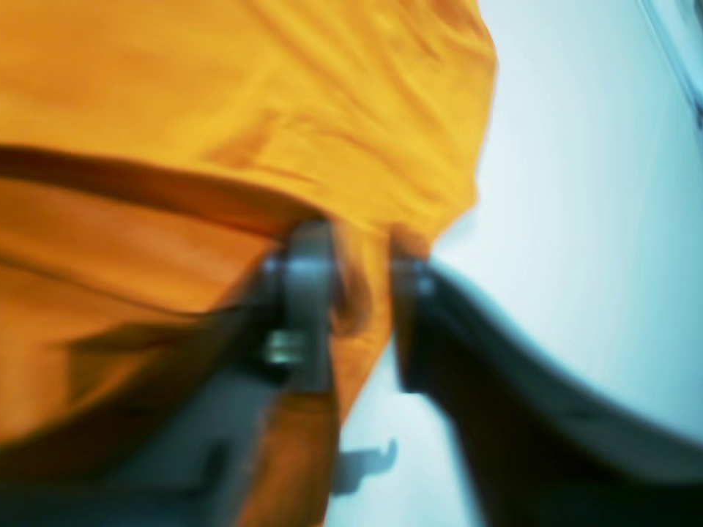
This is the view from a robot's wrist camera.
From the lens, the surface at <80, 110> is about 12.8 cm away.
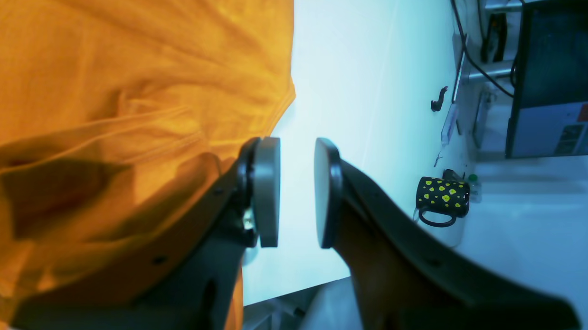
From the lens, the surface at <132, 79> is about 14.9 cm away.
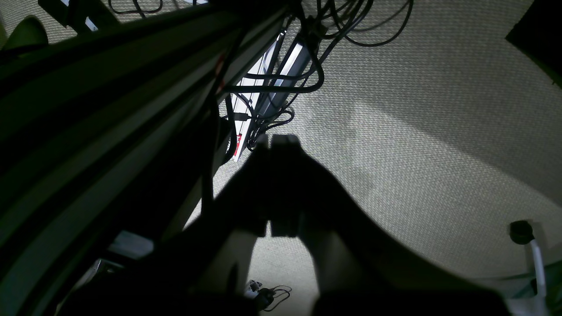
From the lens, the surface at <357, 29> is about 36.1 cm away.
